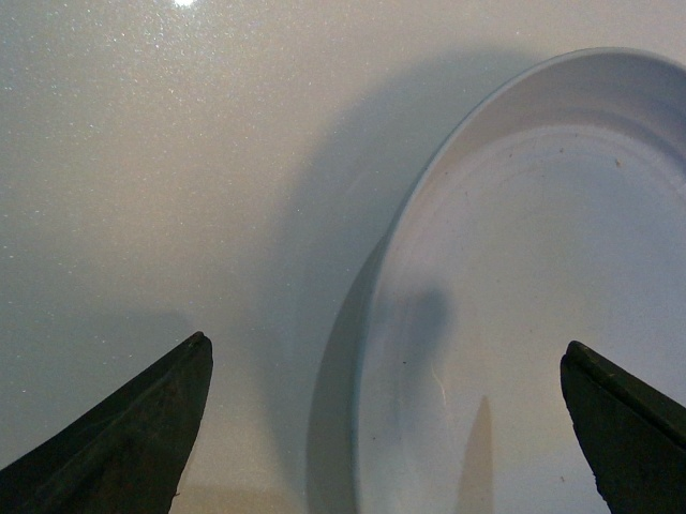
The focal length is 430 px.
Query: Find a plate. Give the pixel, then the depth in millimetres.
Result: x=536, y=278, 139 millimetres
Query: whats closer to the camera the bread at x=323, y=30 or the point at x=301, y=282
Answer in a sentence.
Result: I'd need a view that shows the bread, and this one doesn't.
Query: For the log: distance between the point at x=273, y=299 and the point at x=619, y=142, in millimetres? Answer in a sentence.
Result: I get 134 millimetres.
